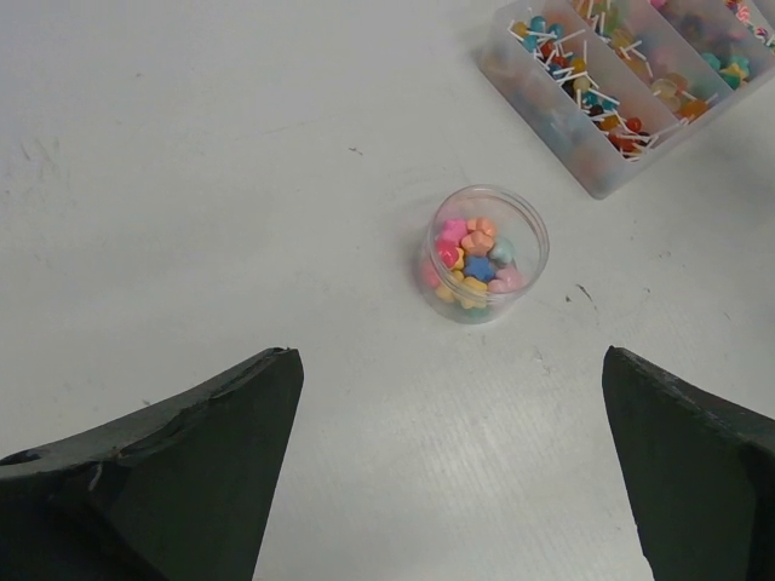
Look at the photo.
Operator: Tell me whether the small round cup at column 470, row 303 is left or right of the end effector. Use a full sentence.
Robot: With respect to the fingers, the small round cup is located on the right.
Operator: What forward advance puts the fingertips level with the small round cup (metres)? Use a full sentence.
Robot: Projected onto the approach axis, the distance from the fingertips to the small round cup comes to 0.146 m.
